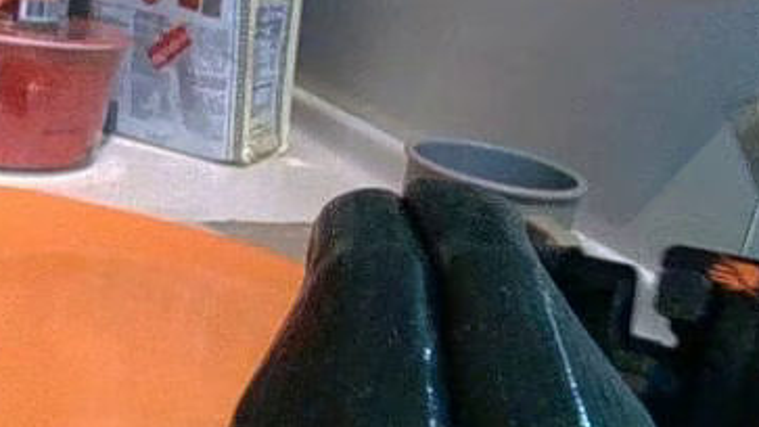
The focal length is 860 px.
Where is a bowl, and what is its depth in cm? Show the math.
Location: (13, 95)
Edge pixels: (8, 168), (20, 29)
Size in the image = √((20 - 8)² + (168 - 29)²) = 140 px
True size ≈ 8.2 cm
Distance from the camera = focal length × true size / size in the image = 860 × 8.2 / 140 = 50.4 cm
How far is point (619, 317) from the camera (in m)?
0.210
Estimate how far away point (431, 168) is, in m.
0.367
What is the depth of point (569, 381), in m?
0.063
